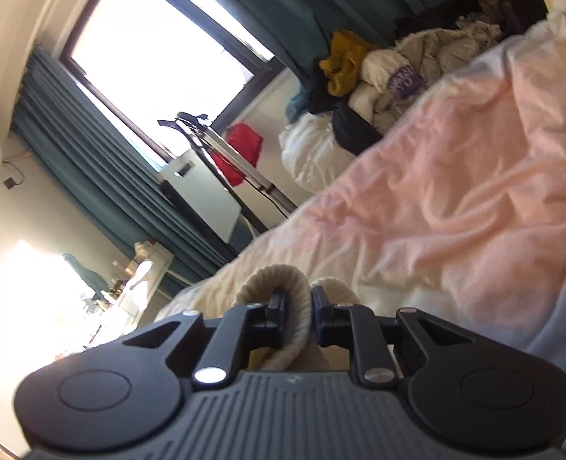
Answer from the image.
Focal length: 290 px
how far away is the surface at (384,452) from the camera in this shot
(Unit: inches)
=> about 1.4 in
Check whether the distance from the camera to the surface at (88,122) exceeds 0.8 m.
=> yes
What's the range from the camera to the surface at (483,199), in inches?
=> about 8.4 in
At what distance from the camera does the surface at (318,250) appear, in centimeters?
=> about 36.6 cm
